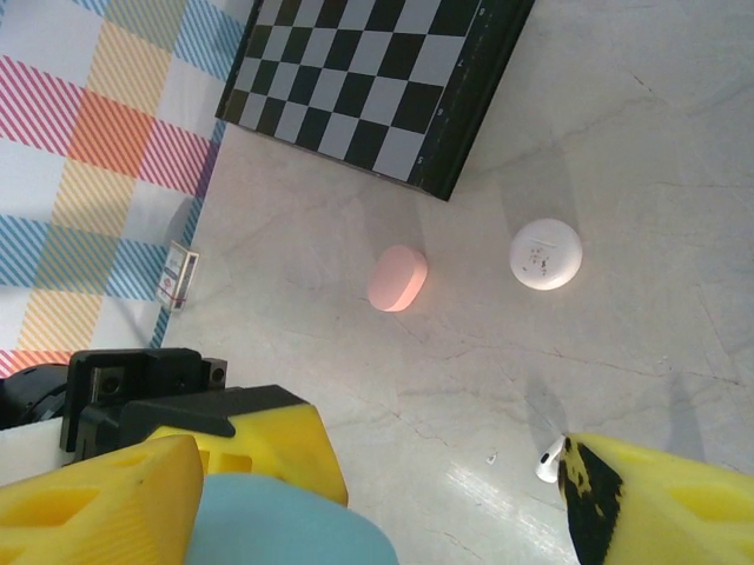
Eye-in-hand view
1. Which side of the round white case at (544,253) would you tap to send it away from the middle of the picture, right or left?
Left
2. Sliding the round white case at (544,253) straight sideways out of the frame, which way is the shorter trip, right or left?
Right
